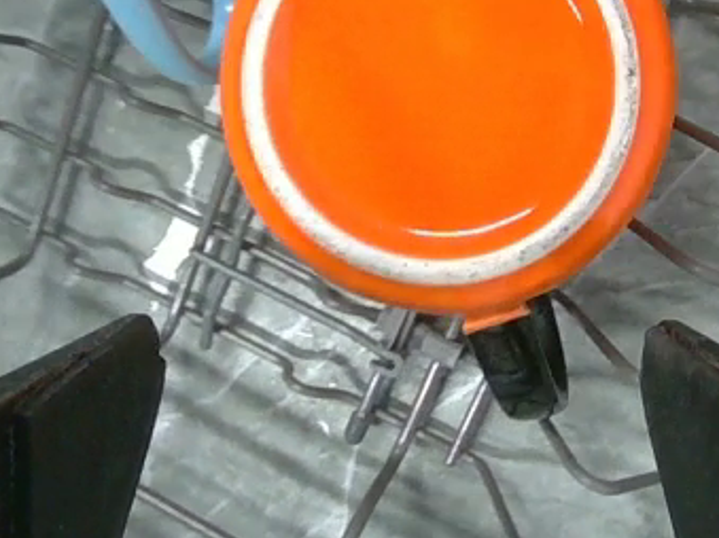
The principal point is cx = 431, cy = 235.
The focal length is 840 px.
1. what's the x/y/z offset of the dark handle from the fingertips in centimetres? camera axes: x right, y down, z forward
(2.2, 0.9, 2.0)
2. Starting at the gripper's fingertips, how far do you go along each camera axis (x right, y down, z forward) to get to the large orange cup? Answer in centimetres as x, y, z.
(0.5, -4.4, -0.2)
